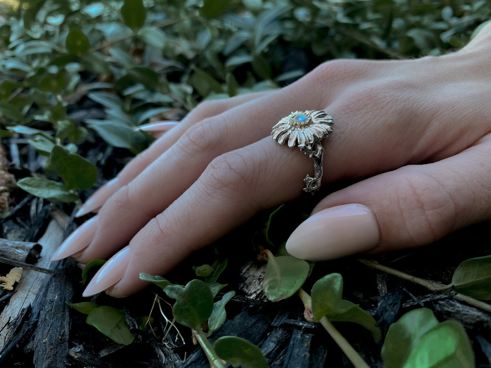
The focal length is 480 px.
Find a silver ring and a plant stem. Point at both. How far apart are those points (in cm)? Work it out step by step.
Silver ring: at (305, 139), depth: about 13.4 cm
Plant stem: at (407, 276), depth: about 11.9 cm
Difference in the image plane: about 4.3 cm
Depth difference = 13.4 - 11.9 = 1.5 cm
Total distance = sqrt(difference in the image plane^2 + depth difference^2) = sqrt(4.3^2 + 1.5^2) = 4.6 cm
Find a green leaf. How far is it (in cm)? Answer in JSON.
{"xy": [338, 306], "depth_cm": 10.8}
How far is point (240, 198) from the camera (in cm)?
13.4
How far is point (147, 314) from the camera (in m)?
0.130
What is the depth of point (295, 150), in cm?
13.8
